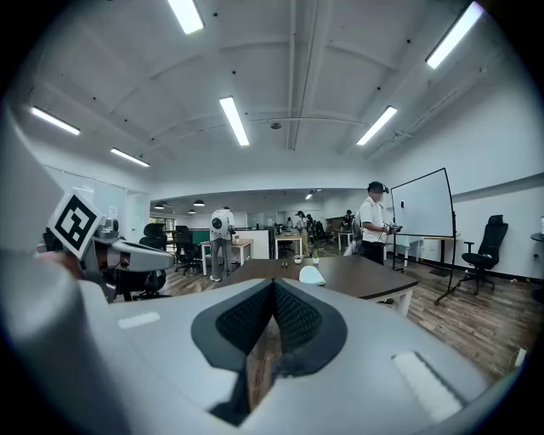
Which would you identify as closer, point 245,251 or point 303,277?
point 303,277

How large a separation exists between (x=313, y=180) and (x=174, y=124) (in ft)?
13.260

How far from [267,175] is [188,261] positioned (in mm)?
3023

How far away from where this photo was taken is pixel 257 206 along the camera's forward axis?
5.682 metres

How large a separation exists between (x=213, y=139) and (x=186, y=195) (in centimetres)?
199.0

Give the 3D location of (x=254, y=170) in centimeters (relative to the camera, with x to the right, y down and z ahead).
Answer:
(-57.8, -130.3, 360.6)

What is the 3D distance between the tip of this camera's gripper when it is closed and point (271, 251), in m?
3.485

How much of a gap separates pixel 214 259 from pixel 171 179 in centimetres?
355.7

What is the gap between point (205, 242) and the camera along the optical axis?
2636mm

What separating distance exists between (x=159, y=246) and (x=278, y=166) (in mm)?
3333

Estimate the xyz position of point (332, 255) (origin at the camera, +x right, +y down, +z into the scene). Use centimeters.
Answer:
(190.8, 132.3, 388.4)

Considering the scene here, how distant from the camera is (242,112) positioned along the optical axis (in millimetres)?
2335

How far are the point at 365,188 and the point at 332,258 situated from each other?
3.263 m

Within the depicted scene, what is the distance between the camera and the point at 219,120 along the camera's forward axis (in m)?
2.536

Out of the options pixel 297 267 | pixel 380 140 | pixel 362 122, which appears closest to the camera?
pixel 297 267

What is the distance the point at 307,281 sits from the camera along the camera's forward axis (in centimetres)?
69.9

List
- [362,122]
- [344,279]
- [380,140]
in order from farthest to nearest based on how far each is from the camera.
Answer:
1. [380,140]
2. [362,122]
3. [344,279]

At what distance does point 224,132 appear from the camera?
9.664 feet

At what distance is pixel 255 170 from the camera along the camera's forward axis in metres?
3.605

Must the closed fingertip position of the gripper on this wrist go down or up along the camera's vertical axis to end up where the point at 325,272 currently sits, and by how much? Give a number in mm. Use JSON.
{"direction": "down", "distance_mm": 367}

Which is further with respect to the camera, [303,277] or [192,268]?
[192,268]

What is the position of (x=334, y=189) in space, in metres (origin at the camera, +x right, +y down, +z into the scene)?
(1.762, -0.760, 3.526)

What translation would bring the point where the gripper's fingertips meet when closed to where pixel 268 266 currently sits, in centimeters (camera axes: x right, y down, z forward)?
(-4.8, 40.2, 97.8)

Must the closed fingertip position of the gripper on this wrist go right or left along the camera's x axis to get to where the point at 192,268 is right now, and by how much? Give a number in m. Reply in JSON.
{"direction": "left", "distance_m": 2.059}

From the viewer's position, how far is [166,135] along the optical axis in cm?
263.7

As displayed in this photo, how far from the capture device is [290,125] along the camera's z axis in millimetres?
2662

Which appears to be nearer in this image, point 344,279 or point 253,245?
point 344,279
